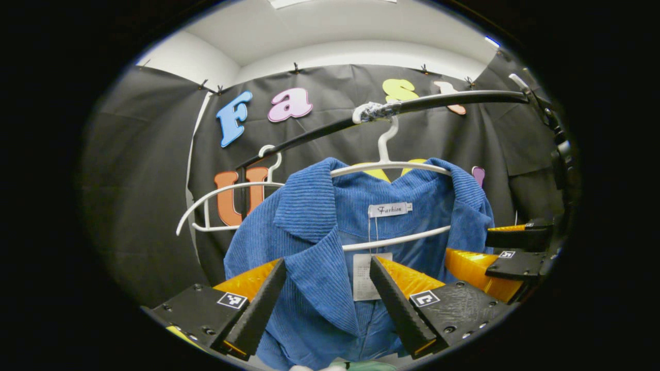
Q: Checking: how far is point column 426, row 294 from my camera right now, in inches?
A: 2.5 in.
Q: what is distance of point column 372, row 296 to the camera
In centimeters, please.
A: Somewhere near 16.7 cm.
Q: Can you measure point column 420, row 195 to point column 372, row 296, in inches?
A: Straight line: 6.3 in.
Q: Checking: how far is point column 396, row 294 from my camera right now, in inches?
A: The depth is 3.0 in.
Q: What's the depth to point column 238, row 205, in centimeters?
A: Approximately 62.5 cm.
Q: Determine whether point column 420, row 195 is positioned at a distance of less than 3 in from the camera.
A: no
